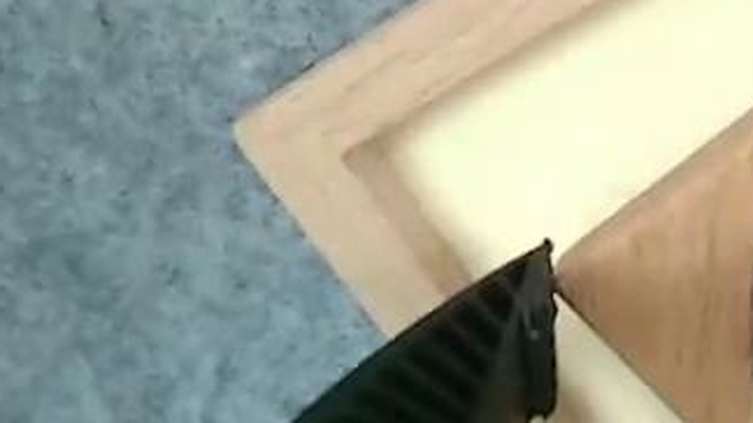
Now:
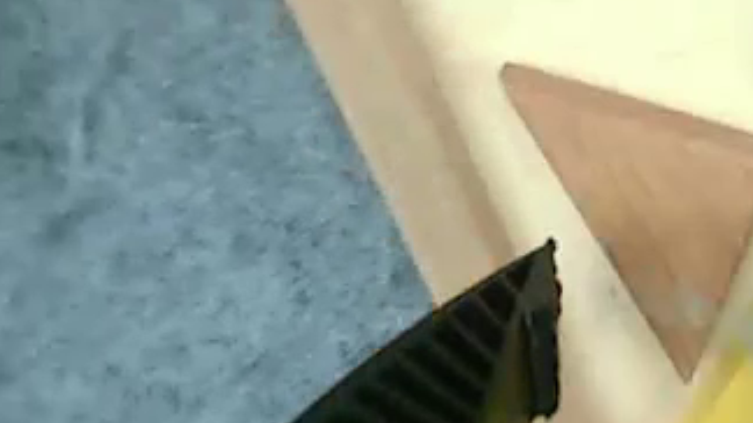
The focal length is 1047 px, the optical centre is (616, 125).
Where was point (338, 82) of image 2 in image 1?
hidden
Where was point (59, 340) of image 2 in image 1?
out of view
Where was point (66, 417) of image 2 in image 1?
out of view
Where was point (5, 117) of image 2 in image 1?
out of view
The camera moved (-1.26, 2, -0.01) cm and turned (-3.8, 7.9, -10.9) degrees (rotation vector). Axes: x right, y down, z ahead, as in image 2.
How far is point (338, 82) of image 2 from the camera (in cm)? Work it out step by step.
In image 1: hidden, so can't triangulate
Estimated depth ≈ 12.6 cm
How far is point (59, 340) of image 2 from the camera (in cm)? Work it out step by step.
In image 1: out of view, so can't triangulate
Estimated depth ≈ 15.2 cm
